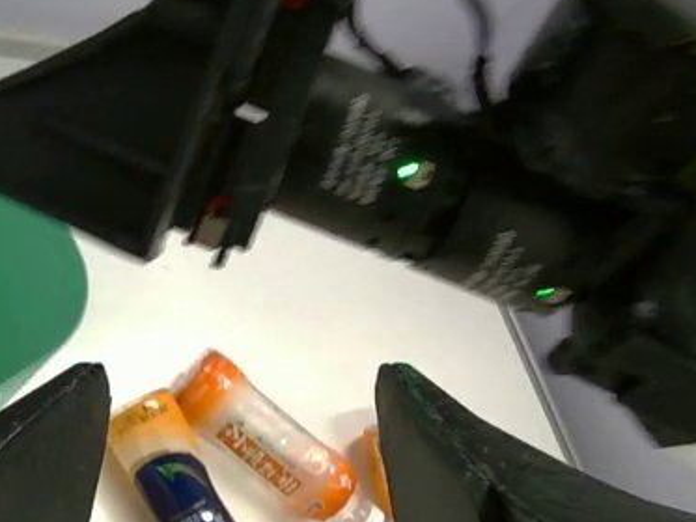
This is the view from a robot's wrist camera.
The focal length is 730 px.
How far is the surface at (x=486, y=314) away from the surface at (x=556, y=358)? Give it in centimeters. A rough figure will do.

Roughly 72 cm.

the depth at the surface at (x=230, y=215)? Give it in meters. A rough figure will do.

0.21 m.

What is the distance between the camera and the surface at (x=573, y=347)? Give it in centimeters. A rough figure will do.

24 cm.

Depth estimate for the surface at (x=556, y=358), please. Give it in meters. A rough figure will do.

0.25 m or so.

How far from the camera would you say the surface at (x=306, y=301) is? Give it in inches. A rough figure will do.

Estimated at 31 in.

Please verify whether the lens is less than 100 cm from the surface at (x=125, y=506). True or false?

True.

